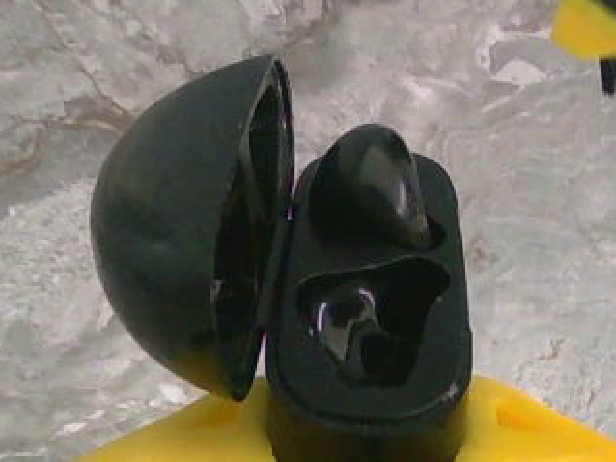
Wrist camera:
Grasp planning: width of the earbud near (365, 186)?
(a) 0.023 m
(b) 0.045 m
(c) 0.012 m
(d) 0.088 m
(c) 0.012 m
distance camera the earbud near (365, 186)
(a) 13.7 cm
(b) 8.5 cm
(b) 8.5 cm
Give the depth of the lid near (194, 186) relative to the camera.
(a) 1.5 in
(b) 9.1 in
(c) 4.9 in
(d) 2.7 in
(d) 2.7 in
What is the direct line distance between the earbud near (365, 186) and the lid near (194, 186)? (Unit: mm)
23 mm
